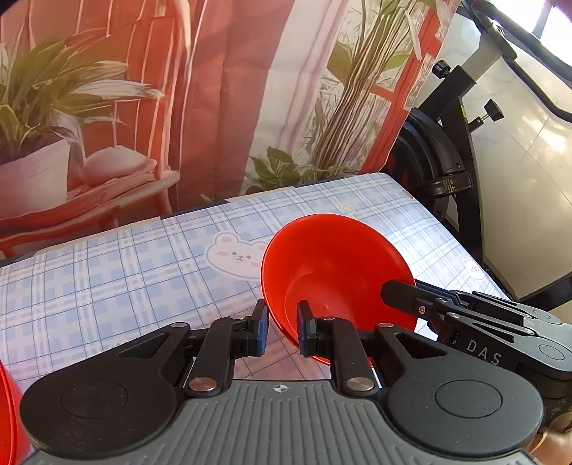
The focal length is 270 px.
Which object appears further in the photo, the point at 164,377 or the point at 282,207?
the point at 282,207

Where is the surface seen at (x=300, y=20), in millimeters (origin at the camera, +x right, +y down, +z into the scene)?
(26, -280, 253)

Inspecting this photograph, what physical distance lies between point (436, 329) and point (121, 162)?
1.207ft

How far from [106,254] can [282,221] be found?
19.2cm

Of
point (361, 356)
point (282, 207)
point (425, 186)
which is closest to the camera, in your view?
point (361, 356)

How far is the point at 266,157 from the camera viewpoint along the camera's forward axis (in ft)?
1.424

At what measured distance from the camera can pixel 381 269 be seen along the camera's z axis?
0.644ft

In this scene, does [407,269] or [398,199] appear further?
[398,199]

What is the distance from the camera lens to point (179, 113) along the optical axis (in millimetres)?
292

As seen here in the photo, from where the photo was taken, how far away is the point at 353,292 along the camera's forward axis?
0.676 feet

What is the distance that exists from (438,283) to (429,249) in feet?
0.192

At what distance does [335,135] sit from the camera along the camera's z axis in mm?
475

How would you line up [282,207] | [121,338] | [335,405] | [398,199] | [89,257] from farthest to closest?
[398,199]
[282,207]
[89,257]
[121,338]
[335,405]

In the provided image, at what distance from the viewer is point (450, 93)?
49.9 cm

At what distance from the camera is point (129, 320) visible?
0.185 metres

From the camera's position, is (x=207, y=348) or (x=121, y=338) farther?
(x=121, y=338)

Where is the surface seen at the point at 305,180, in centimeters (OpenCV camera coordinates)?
(5.1, -12.3, 52.5)

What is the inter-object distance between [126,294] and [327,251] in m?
0.173

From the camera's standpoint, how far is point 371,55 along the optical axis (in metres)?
0.342

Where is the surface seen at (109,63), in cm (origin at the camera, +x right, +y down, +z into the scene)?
(-17.3, -18.1, 18.3)

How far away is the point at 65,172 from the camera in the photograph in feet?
0.777

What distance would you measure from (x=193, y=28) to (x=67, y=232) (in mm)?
308

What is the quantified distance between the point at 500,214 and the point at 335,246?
88.7cm
